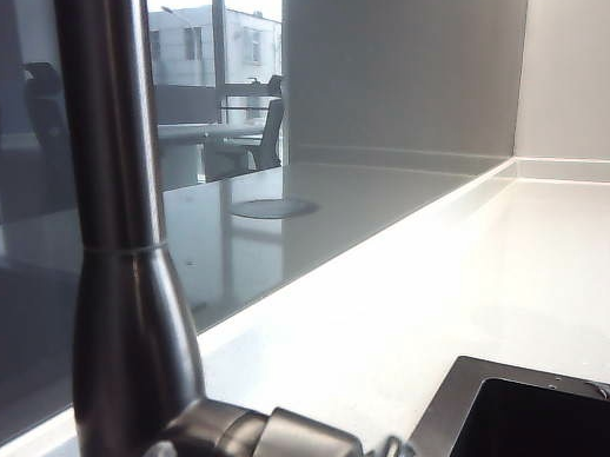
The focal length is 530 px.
In this image, the depth of pixel (x=565, y=15) is roughly 1.132m.
The range from the camera to pixel (x=539, y=153) is 1.213m.
Between pixel (x=331, y=21) and pixel (x=30, y=425), the lens is nearest to pixel (x=30, y=425).
distance from pixel (x=603, y=392) to pixel (x=331, y=21) is roughly 0.342m
The depth of pixel (x=345, y=180) is 0.496m.
Seen from the camera, pixel (x=528, y=94) lies at a depth of 1.199m.
Pixel (x=603, y=392) appears at a camera distance of 0.332m.
